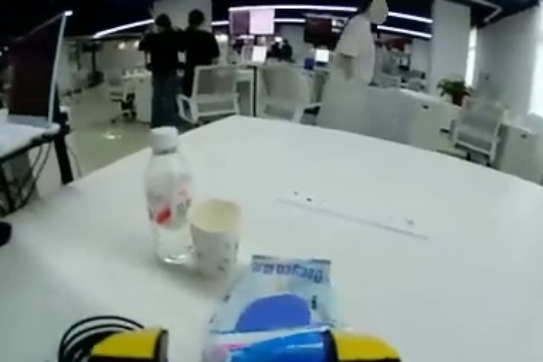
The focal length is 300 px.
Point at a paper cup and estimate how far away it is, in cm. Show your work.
Pixel: (216, 219)
Endpoints: (214, 199), (214, 276)
Size in pixels = 276 - 199 = 77 px
Actual size ≈ 9.6 cm
Distance from the camera = focal length * actual size / size in pixels = 300 * 9.6 / 77 = 37.4 cm
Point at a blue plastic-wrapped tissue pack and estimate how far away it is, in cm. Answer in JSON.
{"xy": [262, 359], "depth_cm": 20.9}
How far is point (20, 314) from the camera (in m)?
0.280
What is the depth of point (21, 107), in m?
0.567
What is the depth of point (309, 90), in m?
2.386
